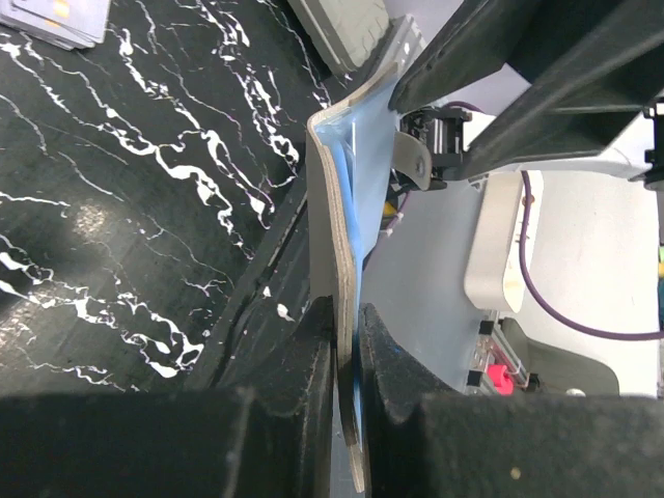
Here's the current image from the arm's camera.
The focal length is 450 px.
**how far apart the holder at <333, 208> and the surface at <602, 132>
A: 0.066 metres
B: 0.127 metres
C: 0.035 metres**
B

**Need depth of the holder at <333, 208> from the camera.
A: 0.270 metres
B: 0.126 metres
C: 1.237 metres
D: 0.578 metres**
B

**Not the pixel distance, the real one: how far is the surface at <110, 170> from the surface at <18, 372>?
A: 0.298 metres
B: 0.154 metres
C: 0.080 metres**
B

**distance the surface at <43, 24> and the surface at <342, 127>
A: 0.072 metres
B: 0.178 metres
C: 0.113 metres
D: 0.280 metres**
D

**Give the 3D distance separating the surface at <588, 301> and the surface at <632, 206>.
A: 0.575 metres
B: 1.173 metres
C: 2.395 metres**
A

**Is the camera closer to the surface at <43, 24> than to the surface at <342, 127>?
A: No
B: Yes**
A

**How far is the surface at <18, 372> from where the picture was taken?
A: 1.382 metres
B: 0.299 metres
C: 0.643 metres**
B

